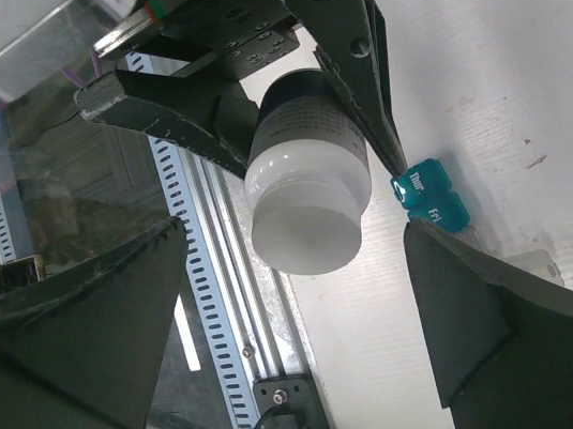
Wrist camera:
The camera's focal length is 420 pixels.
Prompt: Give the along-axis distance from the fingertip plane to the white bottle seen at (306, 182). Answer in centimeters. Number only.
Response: 0.8

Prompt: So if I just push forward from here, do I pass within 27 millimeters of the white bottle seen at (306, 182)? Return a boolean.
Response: true

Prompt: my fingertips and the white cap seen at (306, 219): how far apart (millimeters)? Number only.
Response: 11

